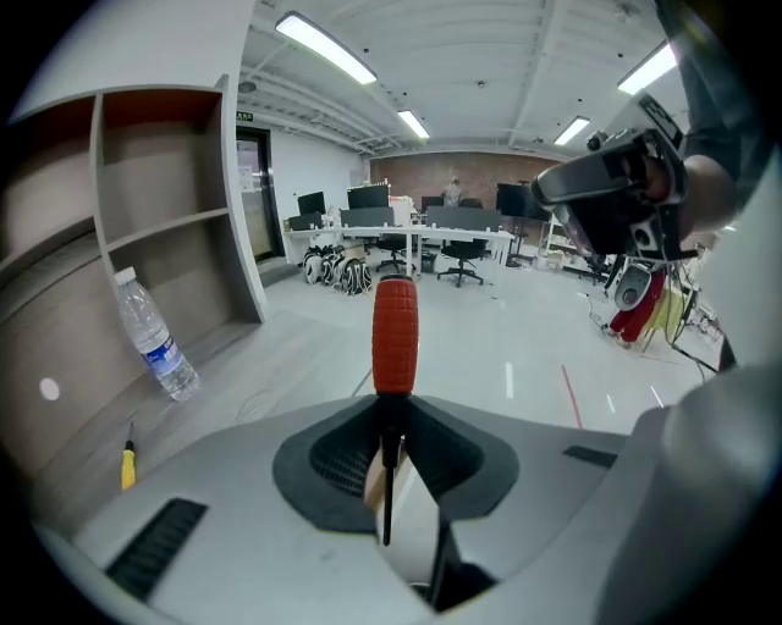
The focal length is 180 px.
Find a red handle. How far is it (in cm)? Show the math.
Location: (395, 324)
Opposite edges: (395, 276), (395, 393)
Size in the image = 393 − 276 = 117 px
True size ≈ 6.5 cm
Depth = focal length × true size / size in the image = 180 × 6.5 / 117 = 10.0 cm
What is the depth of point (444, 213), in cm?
192.3
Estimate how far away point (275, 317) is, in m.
0.432
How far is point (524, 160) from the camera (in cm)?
288.0
